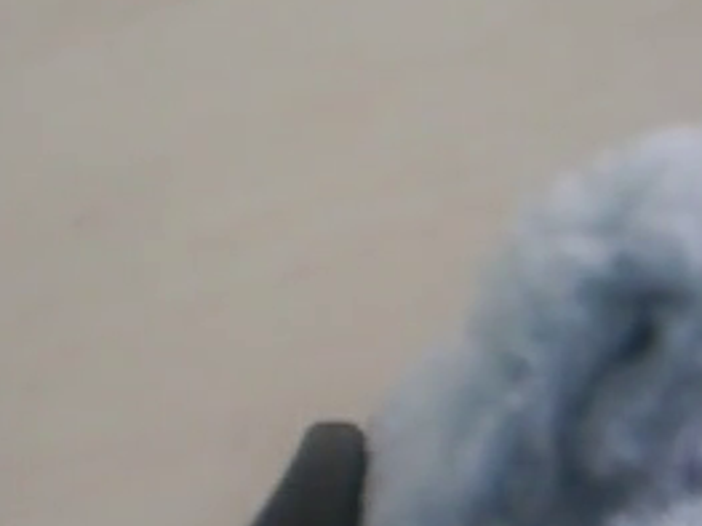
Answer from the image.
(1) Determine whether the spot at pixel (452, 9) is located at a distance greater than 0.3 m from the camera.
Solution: Yes
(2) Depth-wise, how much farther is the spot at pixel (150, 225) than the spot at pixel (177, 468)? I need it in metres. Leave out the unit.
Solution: 0.063
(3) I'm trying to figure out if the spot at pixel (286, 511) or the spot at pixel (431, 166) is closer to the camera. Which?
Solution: spot at pixel (286, 511)
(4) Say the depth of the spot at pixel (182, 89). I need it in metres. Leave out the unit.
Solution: 0.477
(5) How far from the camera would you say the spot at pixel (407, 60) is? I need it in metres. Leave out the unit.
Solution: 0.435
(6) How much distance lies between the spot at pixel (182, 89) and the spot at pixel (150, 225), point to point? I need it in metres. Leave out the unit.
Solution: 0.062
